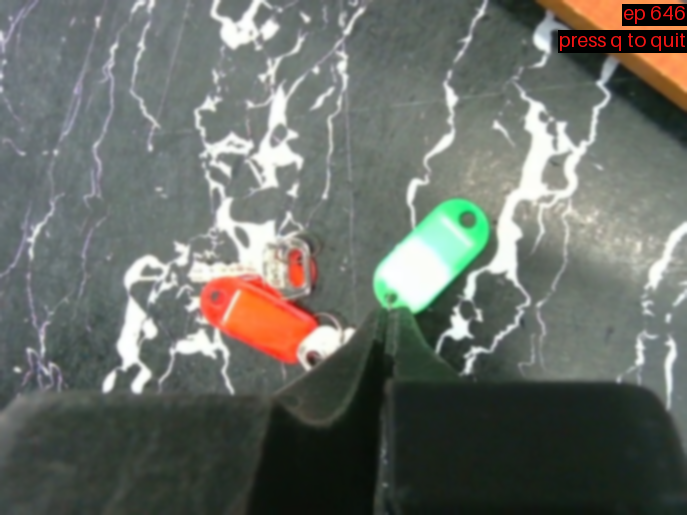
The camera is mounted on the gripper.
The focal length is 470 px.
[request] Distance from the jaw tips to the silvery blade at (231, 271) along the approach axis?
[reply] About 3.5 cm
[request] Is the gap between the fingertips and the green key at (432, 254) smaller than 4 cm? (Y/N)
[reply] Y
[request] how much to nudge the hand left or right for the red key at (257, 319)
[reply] Left by 5.1 cm
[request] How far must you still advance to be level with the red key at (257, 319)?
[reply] About 1.6 cm
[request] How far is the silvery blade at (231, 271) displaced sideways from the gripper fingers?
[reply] Left by 6.4 cm
